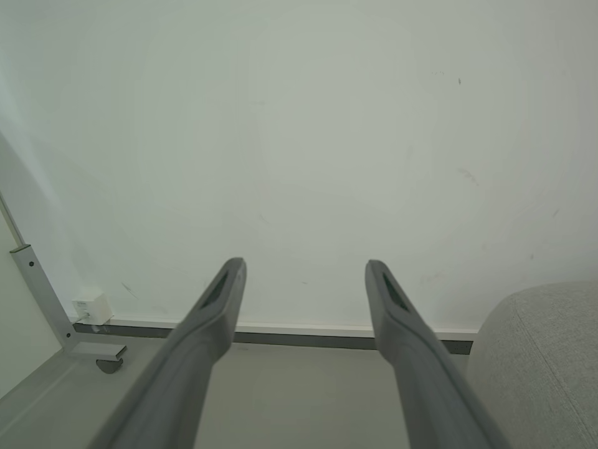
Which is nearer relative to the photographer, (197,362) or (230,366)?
(197,362)

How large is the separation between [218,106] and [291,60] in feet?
0.562

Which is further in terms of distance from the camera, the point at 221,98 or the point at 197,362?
the point at 221,98

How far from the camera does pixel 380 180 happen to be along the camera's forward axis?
0.602 m

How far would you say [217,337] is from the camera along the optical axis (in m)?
0.083

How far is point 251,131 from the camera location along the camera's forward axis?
0.632 meters

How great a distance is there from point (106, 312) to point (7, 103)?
60.0cm

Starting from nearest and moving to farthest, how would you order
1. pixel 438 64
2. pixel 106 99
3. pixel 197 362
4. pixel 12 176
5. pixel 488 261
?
pixel 197 362
pixel 438 64
pixel 488 261
pixel 106 99
pixel 12 176

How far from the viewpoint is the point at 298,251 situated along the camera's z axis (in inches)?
27.77

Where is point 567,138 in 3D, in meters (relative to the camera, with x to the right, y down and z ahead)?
(0.452, -0.146, 0.495)

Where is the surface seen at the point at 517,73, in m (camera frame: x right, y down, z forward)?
(0.350, -0.242, 0.485)

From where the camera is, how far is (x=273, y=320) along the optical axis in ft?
2.627

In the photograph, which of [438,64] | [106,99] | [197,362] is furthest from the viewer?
[106,99]

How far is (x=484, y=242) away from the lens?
59.2 cm

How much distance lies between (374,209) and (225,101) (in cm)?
36.5

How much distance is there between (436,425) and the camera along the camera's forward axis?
0.184 feet

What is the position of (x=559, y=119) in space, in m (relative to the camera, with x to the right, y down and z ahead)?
(0.431, -0.175, 0.490)

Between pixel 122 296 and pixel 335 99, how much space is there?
812 mm

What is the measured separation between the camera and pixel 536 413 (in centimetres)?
25.8

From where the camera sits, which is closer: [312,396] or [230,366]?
[312,396]

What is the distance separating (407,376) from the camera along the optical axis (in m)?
0.071

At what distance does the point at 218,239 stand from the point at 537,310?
0.632 metres

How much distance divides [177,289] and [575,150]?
927mm
